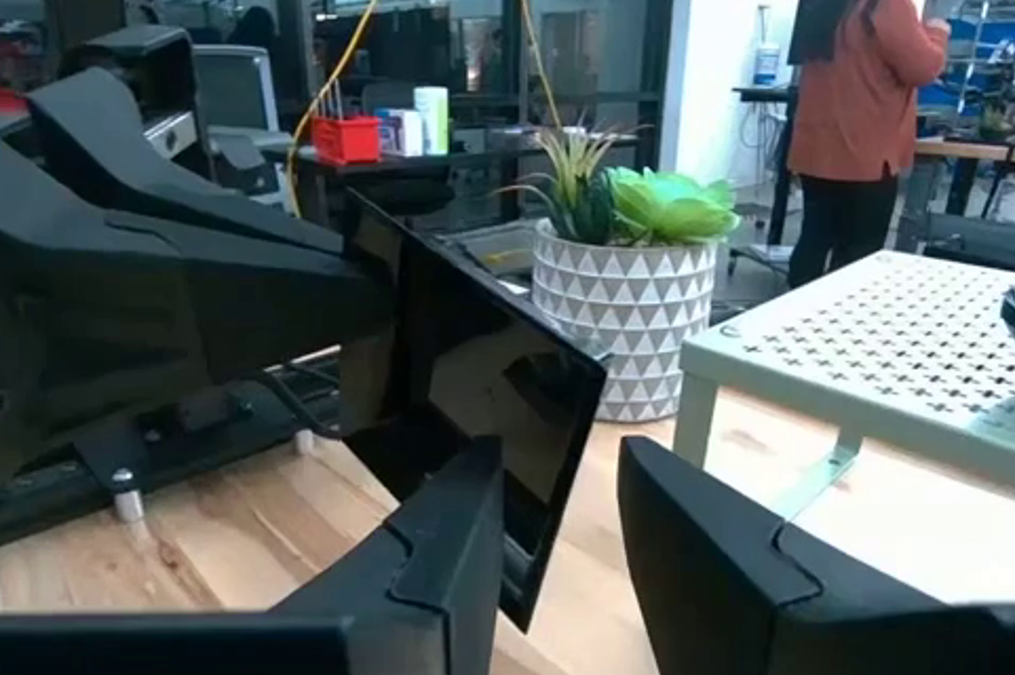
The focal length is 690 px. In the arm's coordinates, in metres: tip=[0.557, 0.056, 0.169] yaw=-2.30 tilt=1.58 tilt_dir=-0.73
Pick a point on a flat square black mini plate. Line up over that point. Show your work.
Flat square black mini plate: pixel (475, 395)
Where the gripper would land: (567, 459)
Error right in the picture ≈ -0.014 m
Error up in the picture ≈ 0.010 m
Picture right, in the arm's axes = (cos(yaw), sin(yaw)) = (cos(-2.30), sin(-2.30)) = (-0.666, -0.746)
Picture up, in the arm's axes = (-sin(yaw), cos(yaw)) = (0.746, -0.666)
Move = error right × picture right + error up × picture up = -0.014 × (-0.666, -0.746) + 0.010 × (0.746, -0.666) = (0.017, 0.004) m
Target = tip + move = (0.557, 0.056) + (0.017, 0.004) = (0.574, 0.060) m
Distance to move = √(0.017² + 0.004²) = 0.017 m
Already lined up (within 0.02 m)? 0.017 < 0.02, so yes
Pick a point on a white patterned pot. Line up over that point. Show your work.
White patterned pot: pixel (629, 281)
Where the gripper would land: (567, 459)
Error right in the picture ≈ 0.069 m
Error up in the picture ≈ 0.333 m
Picture right, in the arm's axes = (cos(yaw), sin(yaw)) = (cos(-2.30), sin(-2.30)) = (-0.666, -0.746)
Picture up, in the arm's axes = (-sin(yaw), cos(yaw)) = (0.746, -0.666)
Move = error right × picture right + error up × picture up = 0.069 × (-0.666, -0.746) + 0.333 × (0.746, -0.666) = (0.202, -0.273) m
Target = tip + move = (0.557, 0.056) + (0.202, -0.273) = (0.759, -0.217) m
Distance to move = √(0.202² + (-0.273)²) = 0.340 m
Already lined up (within 0.02 m)? 0.340 ≥ 0.02, so no
